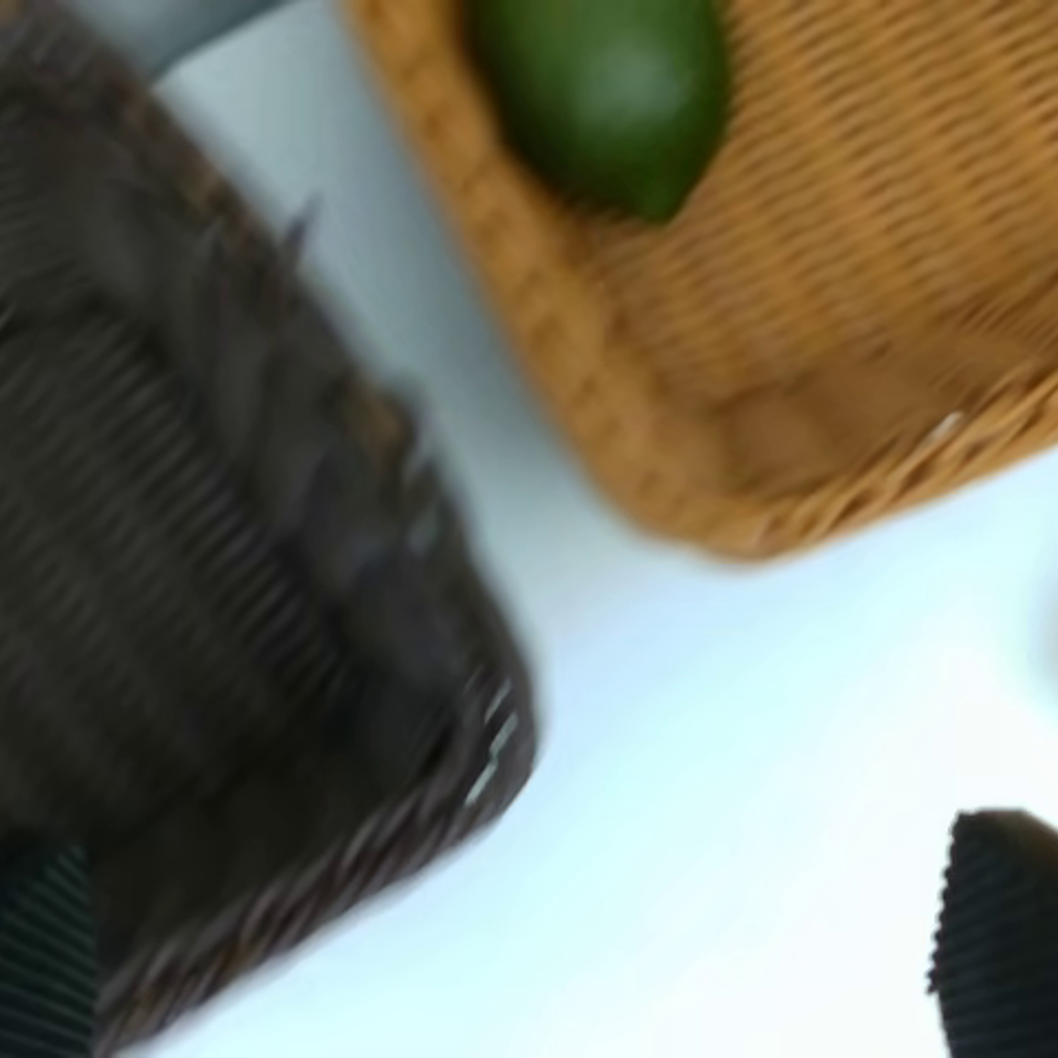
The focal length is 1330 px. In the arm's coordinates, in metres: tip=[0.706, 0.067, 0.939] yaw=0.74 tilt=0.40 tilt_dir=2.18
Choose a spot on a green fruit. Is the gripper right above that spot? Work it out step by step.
Green fruit: at (607, 76)
Spot straight below the gripper: (439, 647)
Offset right in the image ≈ 0.040 m
Offset up in the image ≈ 0.136 m
Image right, in the arm's axes = (cos(yaw), sin(yaw)) = (cos(0.74), sin(0.74)) = (0.738, 0.674)
Image up, in the arm's axes = (-sin(yaw), cos(yaw)) = (-0.674, 0.738)
Move = offset right × image right + offset up × image up = 0.040 × (0.738, 0.674) + 0.136 × (-0.674, 0.738) = (-0.062, 0.127) m
Goal = tip + move = (0.706, 0.067) + (-0.062, 0.127) = (0.644, 0.194) m
Distance to move = √((-0.062)² + 0.127²) = 0.141 m
Lined up (within 0.02 m)? 0.141 ≥ 0.02, so no
